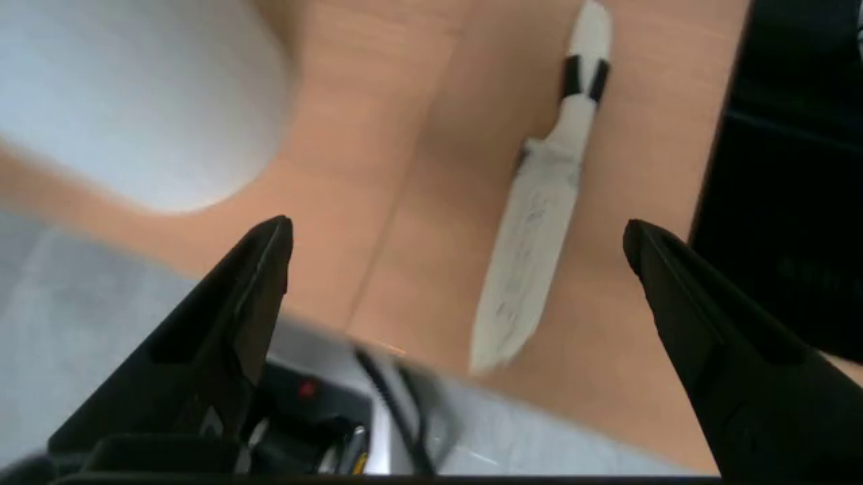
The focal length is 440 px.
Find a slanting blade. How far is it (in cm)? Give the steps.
Location: (541, 204)
Edges: (514, 181), (575, 199)
Span in the image = √((575 - 514)² + (199 - 181)²) = 64 px
Actual span ≈ 4.3 cm
Depth = focal length · actual span / span in the image = 440 · 4.3 / 64 = 29.6 cm
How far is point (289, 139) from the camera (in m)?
0.333
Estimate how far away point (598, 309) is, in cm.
29.0
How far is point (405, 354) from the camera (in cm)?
29.0
